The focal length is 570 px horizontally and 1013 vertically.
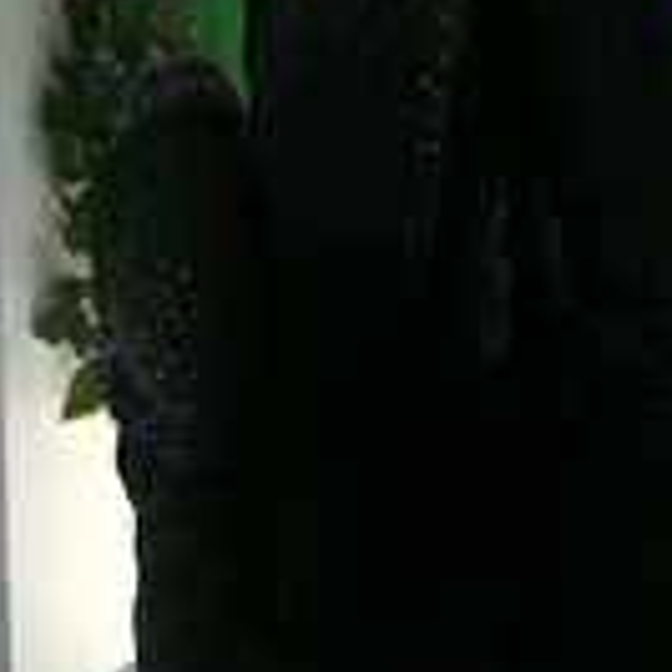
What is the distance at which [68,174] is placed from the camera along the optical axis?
2881mm

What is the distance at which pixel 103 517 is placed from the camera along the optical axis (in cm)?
324.0

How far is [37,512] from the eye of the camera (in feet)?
9.409

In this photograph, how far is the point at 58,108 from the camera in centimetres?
284.3

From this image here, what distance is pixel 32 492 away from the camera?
2.832 m

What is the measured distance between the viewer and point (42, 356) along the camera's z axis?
2845 mm
